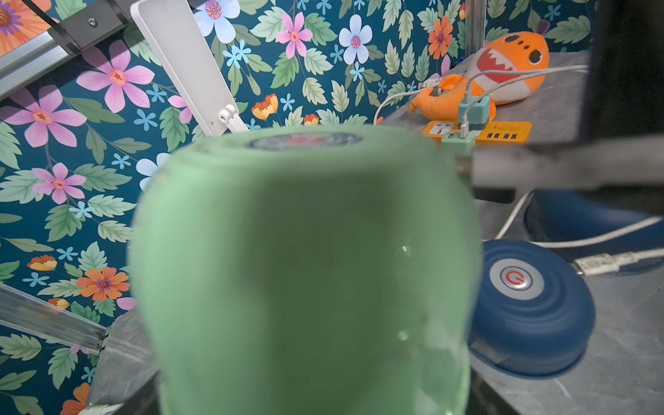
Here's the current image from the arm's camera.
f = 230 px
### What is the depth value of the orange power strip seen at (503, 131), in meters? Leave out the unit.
0.380

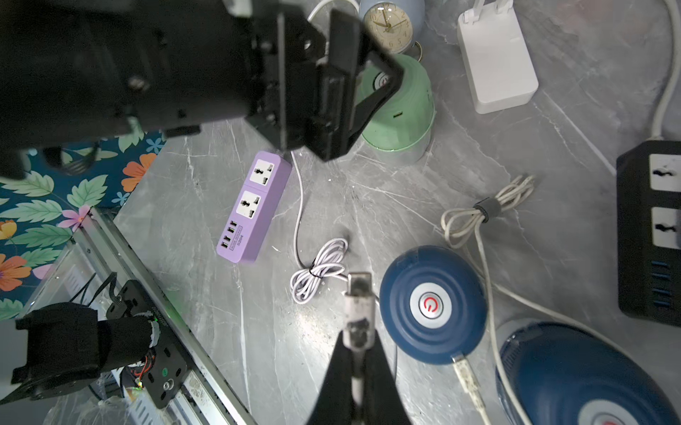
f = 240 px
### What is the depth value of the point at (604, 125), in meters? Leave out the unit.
0.270

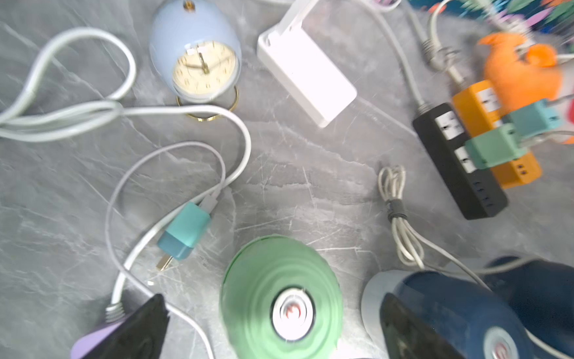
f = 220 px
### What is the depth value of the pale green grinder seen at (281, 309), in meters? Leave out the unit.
0.131

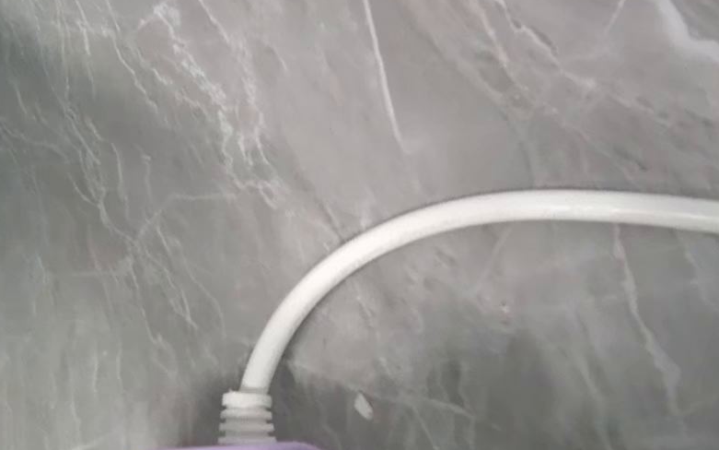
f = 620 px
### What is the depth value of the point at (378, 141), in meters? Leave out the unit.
0.164

